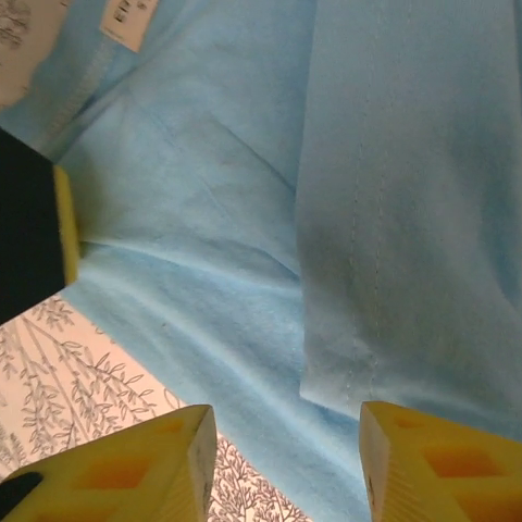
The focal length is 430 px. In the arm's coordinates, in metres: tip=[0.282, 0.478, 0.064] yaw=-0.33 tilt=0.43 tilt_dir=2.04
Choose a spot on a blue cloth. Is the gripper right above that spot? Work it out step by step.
Blue cloth: pixel (399, 299)
Where the gripper would land: (319, 369)
Gap right in the picture ≈ 0.022 m
Gap up in the picture ≈ 0.021 m
Picture right, in the arm's axes = (cos(yaw), sin(yaw)) = (cos(-0.33), sin(-0.33)) = (0.946, -0.324)
Picture up, in the arm's axes = (-sin(yaw), cos(yaw)) = (0.324, 0.946)
Move = gap right × picture right + gap up × picture up = 0.022 × (0.946, -0.324) + 0.021 × (0.324, 0.946) = (0.028, 0.013) m
New position = tip + move = (0.282, 0.478) + (0.028, 0.013) = (0.310, 0.491) m
Distance to move = √(0.028² + 0.013²) = 0.031 m
Lined up (within 0.02 m)? 0.031 ≥ 0.02, so no
